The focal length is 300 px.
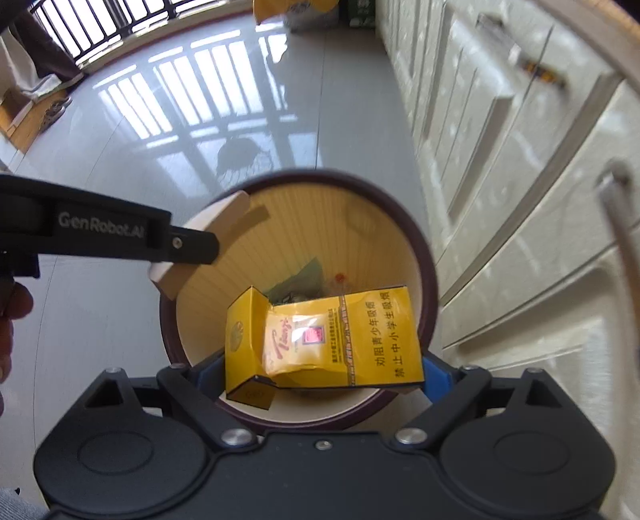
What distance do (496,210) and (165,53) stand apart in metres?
1.706

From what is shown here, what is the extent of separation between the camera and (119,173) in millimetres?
693

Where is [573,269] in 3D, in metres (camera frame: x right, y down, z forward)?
(0.135, -0.005, 0.123)

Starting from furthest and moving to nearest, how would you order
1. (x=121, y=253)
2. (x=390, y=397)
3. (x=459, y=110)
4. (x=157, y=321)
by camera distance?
(x=157, y=321) → (x=459, y=110) → (x=390, y=397) → (x=121, y=253)

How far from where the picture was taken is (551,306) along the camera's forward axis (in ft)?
0.482

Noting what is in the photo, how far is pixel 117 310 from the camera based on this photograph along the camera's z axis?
52.9cm

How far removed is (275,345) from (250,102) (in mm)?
841

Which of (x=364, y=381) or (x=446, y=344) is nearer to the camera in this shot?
(x=364, y=381)

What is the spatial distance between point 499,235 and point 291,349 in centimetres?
20.0

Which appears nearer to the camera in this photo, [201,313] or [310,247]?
[201,313]

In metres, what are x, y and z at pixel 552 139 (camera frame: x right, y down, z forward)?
(0.135, -0.083, 0.126)

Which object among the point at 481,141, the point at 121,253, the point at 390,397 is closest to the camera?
the point at 121,253

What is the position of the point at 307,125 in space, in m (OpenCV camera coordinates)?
(-0.048, -0.375, 0.663)

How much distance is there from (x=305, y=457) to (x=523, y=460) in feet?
0.146

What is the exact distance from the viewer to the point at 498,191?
0.693 ft

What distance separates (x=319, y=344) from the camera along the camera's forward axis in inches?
4.66

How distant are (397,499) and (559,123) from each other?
7.54 inches

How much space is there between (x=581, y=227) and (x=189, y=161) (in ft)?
2.572

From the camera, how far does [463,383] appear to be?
0.262 feet

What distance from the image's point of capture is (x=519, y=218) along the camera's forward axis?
0.603ft

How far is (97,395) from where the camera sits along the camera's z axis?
0.213 ft

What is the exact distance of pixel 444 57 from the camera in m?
0.276

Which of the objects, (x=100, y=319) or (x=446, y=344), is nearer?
(x=446, y=344)
